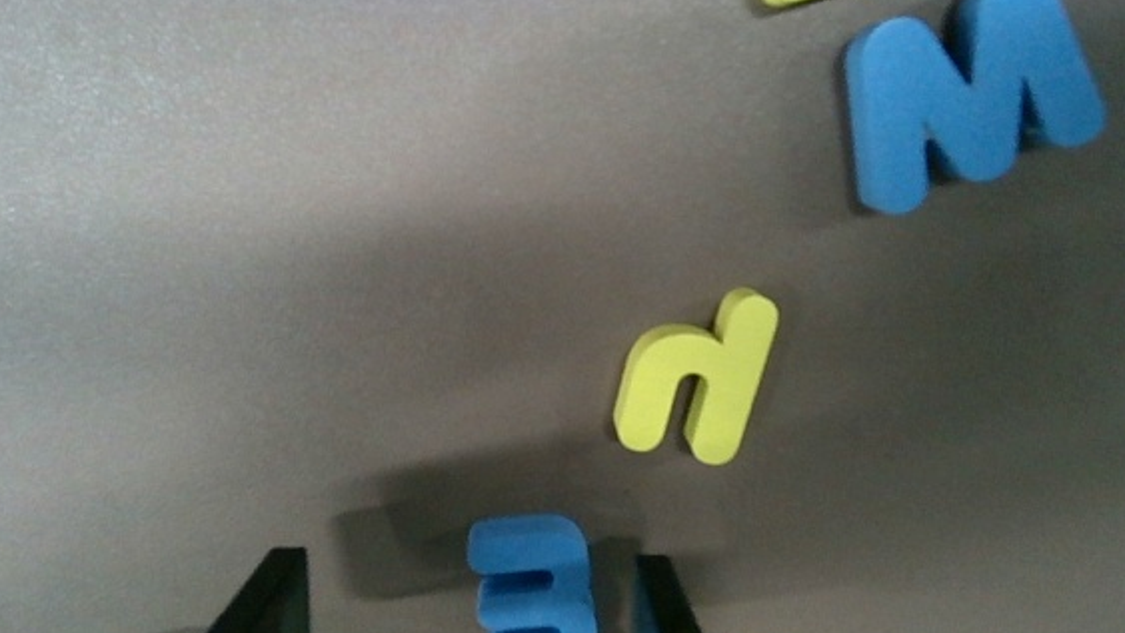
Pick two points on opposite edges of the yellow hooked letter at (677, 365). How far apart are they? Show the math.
Real size ≈ 2.4 cm
Edges: (630, 349), (757, 392)
Size in pixels = √((757 - 630)² + (392 - 349)²) = 134 px
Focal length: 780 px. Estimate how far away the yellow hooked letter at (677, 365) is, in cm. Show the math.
Depth = focal length · real size / size in pixels = 780 · 2.4 / 134 = 14.0 cm
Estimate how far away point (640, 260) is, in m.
0.143
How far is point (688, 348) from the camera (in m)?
0.139
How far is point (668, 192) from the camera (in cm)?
13.9
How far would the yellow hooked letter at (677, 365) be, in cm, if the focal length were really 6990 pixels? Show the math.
Depth = focal length · real size / size in pixels = 6990 · 2.4 / 134 = 125.2 cm
